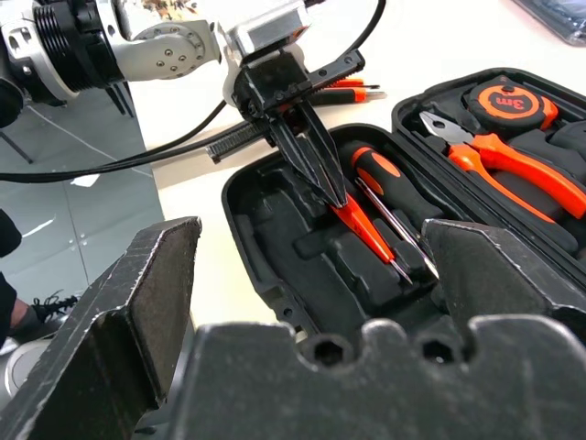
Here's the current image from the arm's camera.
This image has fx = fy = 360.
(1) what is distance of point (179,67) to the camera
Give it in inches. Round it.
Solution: Roughly 10 inches from the viewpoint.
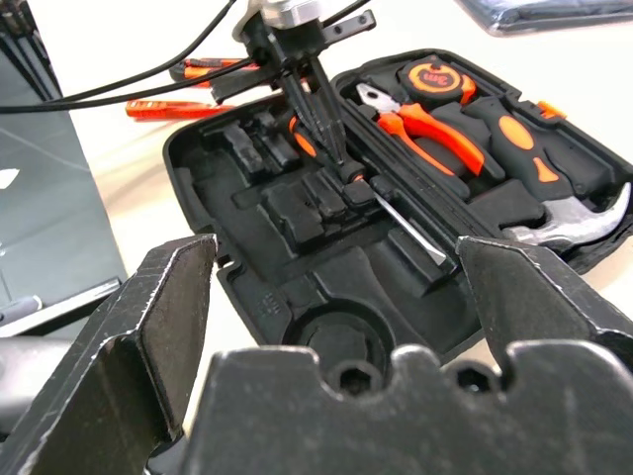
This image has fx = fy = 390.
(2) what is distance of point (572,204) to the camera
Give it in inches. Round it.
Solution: Roughly 10 inches from the viewpoint.
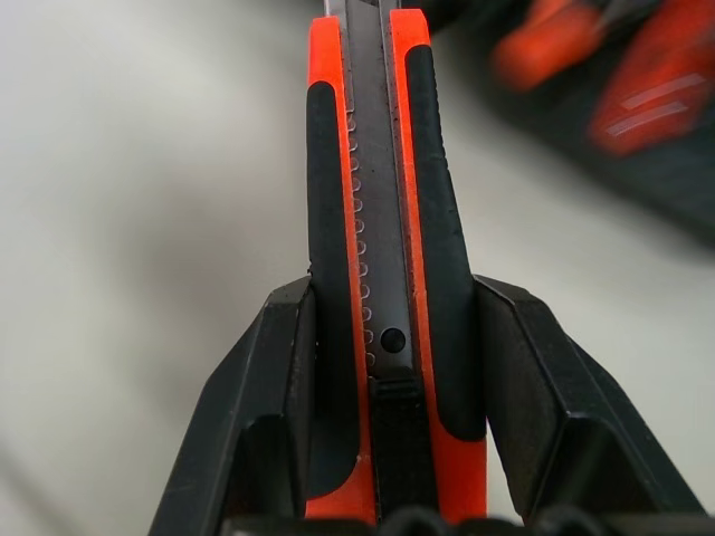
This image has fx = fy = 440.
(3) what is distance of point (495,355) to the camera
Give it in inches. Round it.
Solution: Roughly 3 inches from the viewpoint.
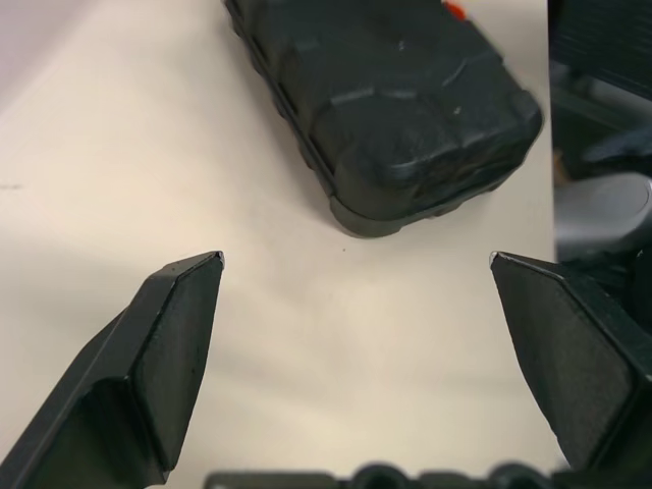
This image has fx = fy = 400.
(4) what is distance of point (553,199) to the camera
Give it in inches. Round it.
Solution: Roughly 10 inches from the viewpoint.
